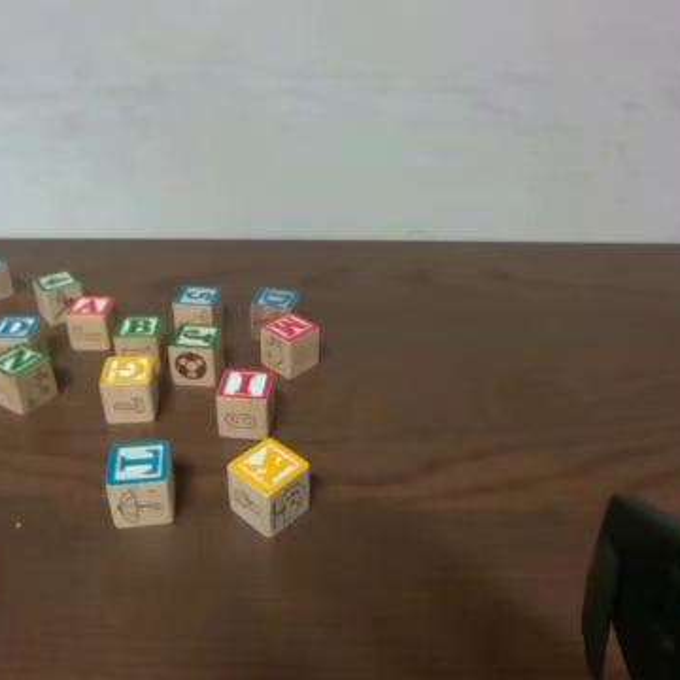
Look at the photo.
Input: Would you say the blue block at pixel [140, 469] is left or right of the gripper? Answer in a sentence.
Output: In the photo, the blue block at pixel [140, 469] is found to the left of the gripper.
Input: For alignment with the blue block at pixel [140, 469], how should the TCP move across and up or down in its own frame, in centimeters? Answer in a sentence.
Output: In the tool frame, pointing the fingers straight at the blue block at pixel [140, 469] calls for a shift of 6.8 centimetres to the left and 11.4 centimetres down.
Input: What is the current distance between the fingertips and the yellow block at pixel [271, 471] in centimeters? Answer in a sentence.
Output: The straight-line distance between the gripper tips and the yellow block at pixel [271, 471] is 20.9 centimetres.
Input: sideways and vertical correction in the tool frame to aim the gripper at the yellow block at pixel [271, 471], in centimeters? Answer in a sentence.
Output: Aligning the claw with the yellow block at pixel [271, 471] in the gripper's own frame takes 0.3 centimetres to the left and 11.4 centimetres down.
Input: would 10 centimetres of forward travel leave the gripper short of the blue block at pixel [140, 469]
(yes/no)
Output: Yes
